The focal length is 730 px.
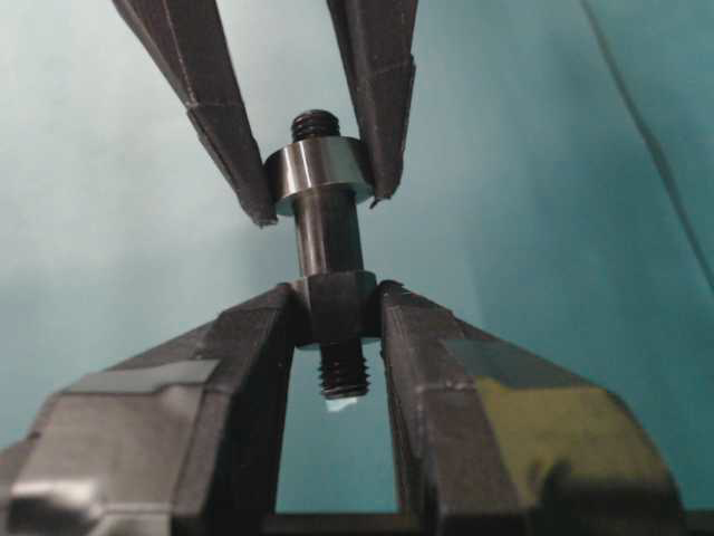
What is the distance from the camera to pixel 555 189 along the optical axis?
0.322 meters

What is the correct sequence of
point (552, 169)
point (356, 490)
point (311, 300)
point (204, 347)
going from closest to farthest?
point (204, 347) < point (311, 300) < point (356, 490) < point (552, 169)

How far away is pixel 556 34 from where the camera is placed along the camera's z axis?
0.367 m

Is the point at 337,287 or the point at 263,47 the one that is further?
the point at 263,47

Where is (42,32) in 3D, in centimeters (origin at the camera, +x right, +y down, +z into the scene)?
(-17.7, -14.0, 41.4)

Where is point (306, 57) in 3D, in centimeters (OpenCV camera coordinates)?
(-2.4, -11.5, 37.9)

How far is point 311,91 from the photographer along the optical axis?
0.367m

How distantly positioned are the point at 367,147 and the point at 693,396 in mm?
179

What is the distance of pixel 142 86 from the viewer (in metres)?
0.384

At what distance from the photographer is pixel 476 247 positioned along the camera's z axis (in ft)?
1.024

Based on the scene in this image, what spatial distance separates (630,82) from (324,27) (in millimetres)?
159

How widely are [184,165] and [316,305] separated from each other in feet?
0.729

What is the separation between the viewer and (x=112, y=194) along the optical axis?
350 millimetres

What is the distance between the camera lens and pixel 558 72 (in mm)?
355

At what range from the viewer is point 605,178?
12.66 inches

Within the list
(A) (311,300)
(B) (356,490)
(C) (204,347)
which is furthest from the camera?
(B) (356,490)

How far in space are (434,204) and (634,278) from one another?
9.0cm

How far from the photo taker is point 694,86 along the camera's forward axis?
0.341 meters

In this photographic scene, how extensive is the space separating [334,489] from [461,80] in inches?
8.14

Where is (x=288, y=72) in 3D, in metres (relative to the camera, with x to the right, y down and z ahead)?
(-0.033, -0.107, 0.376)

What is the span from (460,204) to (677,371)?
11.3cm

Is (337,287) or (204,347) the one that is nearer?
(204,347)

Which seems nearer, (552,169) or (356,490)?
(356,490)
